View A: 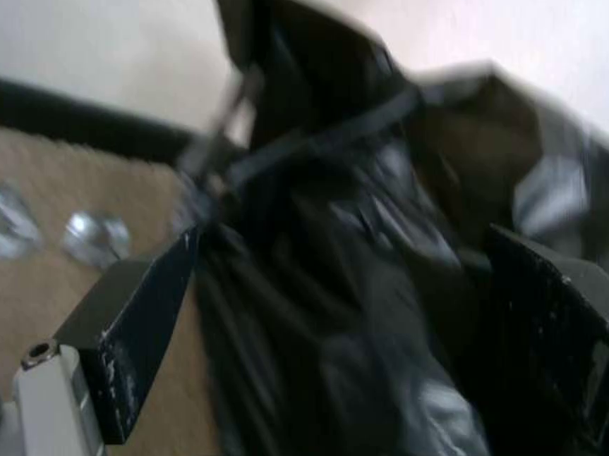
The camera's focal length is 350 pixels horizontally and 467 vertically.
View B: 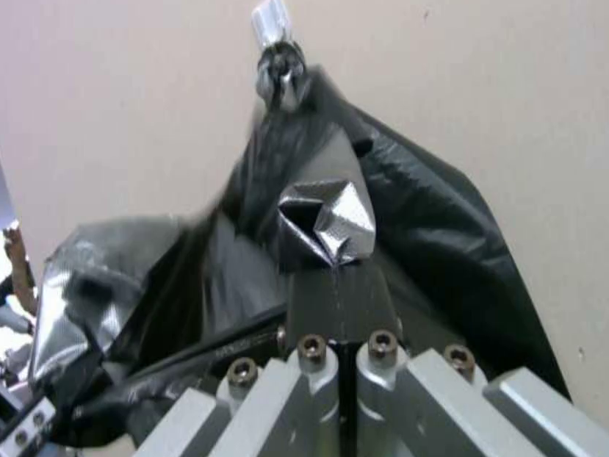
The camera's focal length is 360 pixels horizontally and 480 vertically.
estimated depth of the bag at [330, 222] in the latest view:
135 mm
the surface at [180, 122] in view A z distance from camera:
392 mm
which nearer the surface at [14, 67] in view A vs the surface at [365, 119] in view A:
The surface at [365, 119] in view A
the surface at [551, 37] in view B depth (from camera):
326 mm
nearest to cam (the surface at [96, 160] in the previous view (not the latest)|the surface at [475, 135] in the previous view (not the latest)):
The surface at [475, 135] in the previous view (not the latest)
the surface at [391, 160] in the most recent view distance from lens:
339 mm
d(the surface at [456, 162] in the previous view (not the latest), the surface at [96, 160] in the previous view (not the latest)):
384 mm
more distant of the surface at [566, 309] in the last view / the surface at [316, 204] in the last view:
The surface at [566, 309] in the last view
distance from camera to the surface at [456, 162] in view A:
156 mm
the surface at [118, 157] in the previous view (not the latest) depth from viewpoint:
402 mm
